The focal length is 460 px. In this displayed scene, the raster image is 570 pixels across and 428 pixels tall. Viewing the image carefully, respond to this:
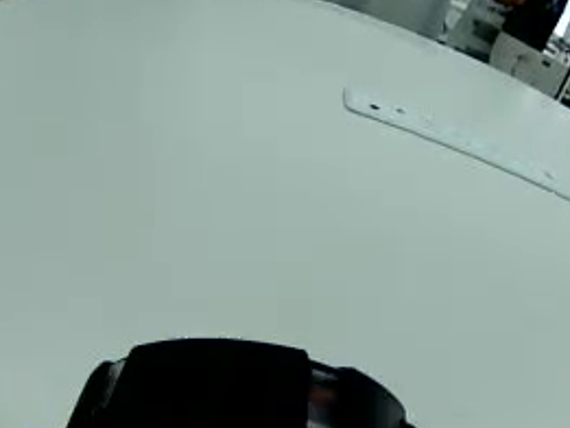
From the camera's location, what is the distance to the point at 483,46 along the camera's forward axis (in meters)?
2.801

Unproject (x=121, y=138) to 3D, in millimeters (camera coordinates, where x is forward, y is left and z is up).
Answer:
(282, 105, 50)

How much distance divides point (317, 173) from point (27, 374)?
0.743ft

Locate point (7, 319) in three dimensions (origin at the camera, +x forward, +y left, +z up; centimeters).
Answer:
(15.7, 11.1, -4.2)

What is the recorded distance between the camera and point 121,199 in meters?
0.236

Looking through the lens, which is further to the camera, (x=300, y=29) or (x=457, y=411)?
(x=300, y=29)

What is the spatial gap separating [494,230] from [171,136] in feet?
0.824

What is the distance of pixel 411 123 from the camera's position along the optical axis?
45.4 cm

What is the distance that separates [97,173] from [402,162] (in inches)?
9.56

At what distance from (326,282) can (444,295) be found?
0.075m

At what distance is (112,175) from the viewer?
0.250 meters

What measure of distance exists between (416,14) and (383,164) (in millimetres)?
776

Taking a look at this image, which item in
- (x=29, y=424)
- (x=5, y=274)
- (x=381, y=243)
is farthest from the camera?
(x=381, y=243)

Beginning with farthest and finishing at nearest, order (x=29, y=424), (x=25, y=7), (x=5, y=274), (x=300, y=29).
(x=300, y=29) > (x=25, y=7) > (x=5, y=274) > (x=29, y=424)

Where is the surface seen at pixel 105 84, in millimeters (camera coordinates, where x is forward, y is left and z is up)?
(338, 141, 105)

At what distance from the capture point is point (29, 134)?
258mm

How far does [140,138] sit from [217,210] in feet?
0.269

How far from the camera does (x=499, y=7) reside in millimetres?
2597

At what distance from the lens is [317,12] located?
2.666 ft

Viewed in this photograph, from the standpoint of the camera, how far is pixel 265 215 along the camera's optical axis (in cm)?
26.1

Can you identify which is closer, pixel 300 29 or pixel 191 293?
pixel 191 293

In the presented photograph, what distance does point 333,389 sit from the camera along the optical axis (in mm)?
82
